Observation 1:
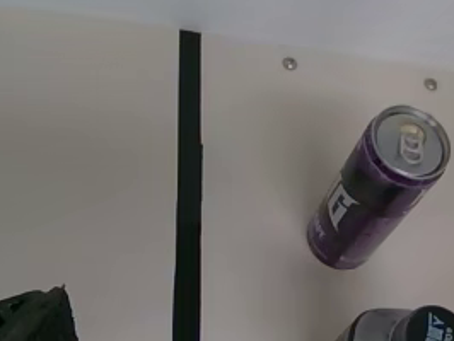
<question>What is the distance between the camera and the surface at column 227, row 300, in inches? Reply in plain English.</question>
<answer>The surface at column 227, row 300 lies at roughly 19.9 inches from the camera.</answer>
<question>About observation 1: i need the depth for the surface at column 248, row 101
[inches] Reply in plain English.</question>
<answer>The distance between the lens and the surface at column 248, row 101 is 23.6 inches.</answer>
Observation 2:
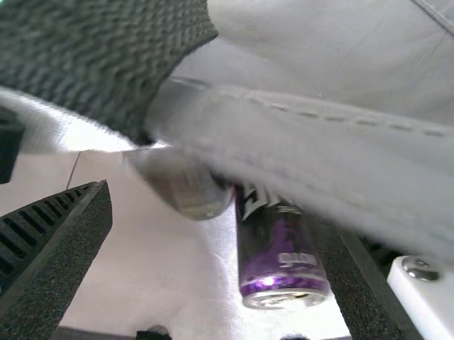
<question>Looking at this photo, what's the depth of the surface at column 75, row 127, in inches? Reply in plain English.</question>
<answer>Looking through the camera, the surface at column 75, row 127 is about 3.9 inches away.</answer>
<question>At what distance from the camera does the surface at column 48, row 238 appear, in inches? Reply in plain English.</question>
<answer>The distance from the camera to the surface at column 48, row 238 is 3.0 inches.</answer>
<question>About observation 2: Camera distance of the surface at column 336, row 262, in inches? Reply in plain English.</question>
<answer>The distance between the camera and the surface at column 336, row 262 comes out to 3.3 inches.</answer>
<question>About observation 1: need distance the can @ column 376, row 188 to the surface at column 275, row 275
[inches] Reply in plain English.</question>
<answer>Measured in 3D, the distance from the can @ column 376, row 188 to the surface at column 275, row 275 is 5.3 inches.</answer>
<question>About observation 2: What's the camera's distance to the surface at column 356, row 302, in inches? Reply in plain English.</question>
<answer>The z-distance from the camera to the surface at column 356, row 302 is 2.8 inches.</answer>
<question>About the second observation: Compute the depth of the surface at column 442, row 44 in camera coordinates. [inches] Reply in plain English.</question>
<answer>Looking through the camera, the surface at column 442, row 44 is about 10.3 inches away.</answer>
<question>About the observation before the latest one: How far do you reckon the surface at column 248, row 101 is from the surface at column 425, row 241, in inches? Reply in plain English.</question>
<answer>The real-world distance between the surface at column 248, row 101 and the surface at column 425, row 241 is approximately 7.7 inches.</answer>
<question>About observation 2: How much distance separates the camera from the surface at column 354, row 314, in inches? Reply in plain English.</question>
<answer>The surface at column 354, row 314 sits 2.9 inches from the camera.</answer>
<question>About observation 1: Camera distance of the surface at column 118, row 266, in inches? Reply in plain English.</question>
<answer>The distance between the camera and the surface at column 118, row 266 comes out to 20.0 inches.</answer>
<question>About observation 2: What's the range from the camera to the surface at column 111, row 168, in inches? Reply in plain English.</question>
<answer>The camera is separated from the surface at column 111, row 168 by 9.8 inches.</answer>
